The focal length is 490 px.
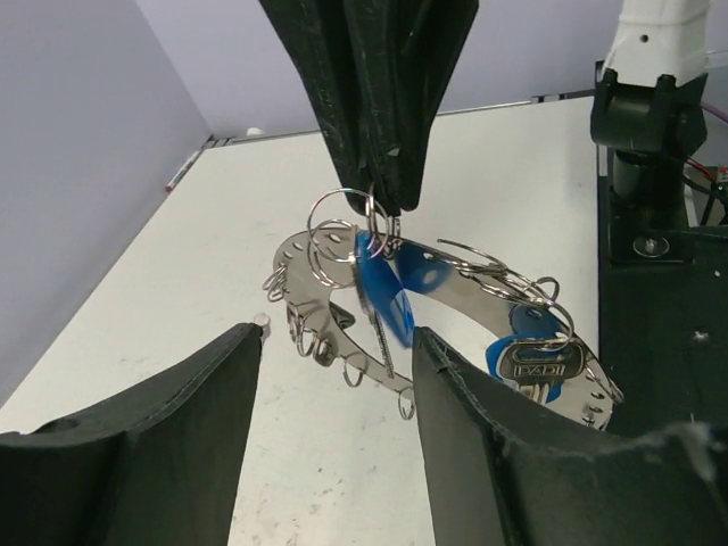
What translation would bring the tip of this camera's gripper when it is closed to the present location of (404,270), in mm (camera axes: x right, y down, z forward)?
(21, -20, 1)

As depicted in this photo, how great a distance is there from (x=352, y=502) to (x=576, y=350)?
30.9 centimetres

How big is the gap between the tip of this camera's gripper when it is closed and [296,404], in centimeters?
36.4

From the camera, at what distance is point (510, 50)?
2.464 feet

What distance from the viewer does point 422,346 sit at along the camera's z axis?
0.126m

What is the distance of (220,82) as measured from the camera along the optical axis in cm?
94.8

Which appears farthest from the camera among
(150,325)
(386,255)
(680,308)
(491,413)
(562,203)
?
(150,325)

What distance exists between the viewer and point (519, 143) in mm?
676

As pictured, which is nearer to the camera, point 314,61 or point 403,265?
point 314,61

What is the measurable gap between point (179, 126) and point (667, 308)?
35.01 inches

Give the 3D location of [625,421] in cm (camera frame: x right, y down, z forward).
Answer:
(20.2, 11.5, 38.1)

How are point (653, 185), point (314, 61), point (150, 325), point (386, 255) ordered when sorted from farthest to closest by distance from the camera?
point (150, 325) → point (653, 185) → point (386, 255) → point (314, 61)

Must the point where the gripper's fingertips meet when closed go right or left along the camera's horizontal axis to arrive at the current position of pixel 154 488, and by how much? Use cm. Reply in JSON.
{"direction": "left", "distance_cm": 2.1}

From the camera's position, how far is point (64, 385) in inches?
24.45

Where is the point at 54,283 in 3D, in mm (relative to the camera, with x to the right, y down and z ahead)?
(-478, 16, 740)

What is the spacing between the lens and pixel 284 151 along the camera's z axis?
2.839ft

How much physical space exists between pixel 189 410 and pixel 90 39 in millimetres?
908

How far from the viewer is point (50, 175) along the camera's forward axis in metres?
0.729

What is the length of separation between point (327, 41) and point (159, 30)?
3.095 ft

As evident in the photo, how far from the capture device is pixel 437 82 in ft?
0.474

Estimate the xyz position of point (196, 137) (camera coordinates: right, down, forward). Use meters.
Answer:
(-0.349, -0.282, 1.015)

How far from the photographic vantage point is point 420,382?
0.419ft

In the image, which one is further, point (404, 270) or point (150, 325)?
point (150, 325)

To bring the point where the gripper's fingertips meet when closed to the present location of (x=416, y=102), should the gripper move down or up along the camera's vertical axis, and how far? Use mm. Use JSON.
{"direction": "up", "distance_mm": 64}

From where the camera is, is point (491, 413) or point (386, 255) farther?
point (386, 255)

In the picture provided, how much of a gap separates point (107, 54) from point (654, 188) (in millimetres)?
838

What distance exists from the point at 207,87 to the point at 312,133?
9.74 inches
